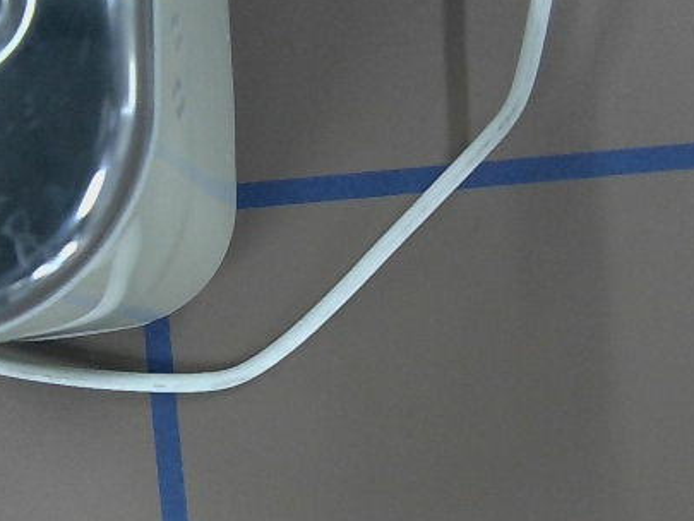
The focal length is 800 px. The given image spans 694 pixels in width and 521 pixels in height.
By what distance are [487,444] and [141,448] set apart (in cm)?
14.0

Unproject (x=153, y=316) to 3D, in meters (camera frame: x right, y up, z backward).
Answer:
(-0.070, -0.020, -0.285)

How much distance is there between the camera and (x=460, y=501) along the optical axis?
1.040ft

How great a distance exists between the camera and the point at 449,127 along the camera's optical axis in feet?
1.062

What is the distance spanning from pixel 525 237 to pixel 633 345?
2.43 inches

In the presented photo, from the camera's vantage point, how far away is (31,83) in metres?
0.132

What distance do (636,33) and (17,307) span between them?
10.92 inches

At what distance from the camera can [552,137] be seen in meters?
0.325

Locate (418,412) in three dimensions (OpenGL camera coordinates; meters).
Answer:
(0.029, -0.061, -0.318)

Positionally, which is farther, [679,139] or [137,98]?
[679,139]

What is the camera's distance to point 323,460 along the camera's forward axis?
31.5cm

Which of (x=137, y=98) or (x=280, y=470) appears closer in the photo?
(x=137, y=98)

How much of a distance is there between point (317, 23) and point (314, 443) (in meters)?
0.167

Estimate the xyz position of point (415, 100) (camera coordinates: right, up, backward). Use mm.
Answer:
(27, 63, -324)

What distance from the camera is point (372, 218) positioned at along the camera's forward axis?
0.320 meters

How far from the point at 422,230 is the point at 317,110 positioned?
2.49 inches

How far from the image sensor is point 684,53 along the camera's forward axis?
32.9 centimetres

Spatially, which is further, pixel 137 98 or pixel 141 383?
pixel 141 383

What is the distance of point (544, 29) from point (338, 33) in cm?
8.1

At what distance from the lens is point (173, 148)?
190 millimetres

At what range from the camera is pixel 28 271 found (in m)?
0.130
